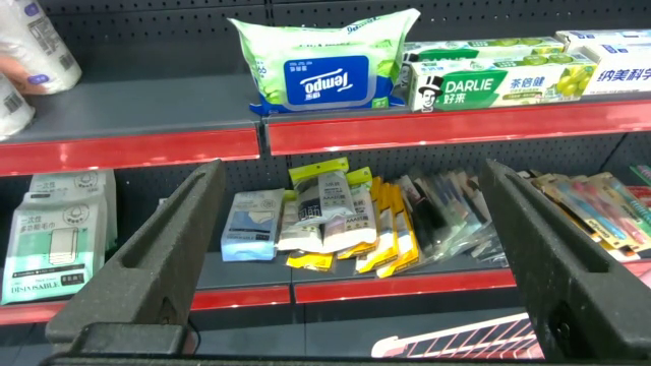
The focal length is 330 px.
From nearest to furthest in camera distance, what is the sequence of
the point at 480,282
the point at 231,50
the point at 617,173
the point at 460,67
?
the point at 460,67, the point at 231,50, the point at 480,282, the point at 617,173

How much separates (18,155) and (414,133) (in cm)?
47.8

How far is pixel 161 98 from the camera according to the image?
0.47 m

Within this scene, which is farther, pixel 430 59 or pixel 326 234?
pixel 326 234

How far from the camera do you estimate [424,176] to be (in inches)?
35.66

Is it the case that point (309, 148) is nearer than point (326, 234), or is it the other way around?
point (309, 148)

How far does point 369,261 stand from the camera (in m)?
0.72

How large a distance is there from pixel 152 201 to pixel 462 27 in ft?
2.69

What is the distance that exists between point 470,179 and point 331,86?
64.0cm

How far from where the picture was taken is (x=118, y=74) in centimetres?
53.2

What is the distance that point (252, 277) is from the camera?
737mm

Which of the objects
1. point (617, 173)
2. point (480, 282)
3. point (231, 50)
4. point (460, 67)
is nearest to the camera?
point (460, 67)

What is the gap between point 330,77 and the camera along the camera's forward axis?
37.3 centimetres

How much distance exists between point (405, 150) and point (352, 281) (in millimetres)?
363

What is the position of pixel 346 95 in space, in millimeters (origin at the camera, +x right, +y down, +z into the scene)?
(28, -101, 389)

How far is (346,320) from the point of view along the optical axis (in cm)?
111.6

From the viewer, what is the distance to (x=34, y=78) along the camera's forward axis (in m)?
0.47

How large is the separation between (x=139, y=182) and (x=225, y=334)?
0.54 m

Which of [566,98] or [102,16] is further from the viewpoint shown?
[102,16]

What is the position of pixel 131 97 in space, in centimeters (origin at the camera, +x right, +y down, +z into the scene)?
(-26.8, -12.0, 47.5)

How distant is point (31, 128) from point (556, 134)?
67.2cm

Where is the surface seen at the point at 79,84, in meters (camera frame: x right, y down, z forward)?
(-0.366, -0.148, 0.511)

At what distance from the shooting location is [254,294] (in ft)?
2.38
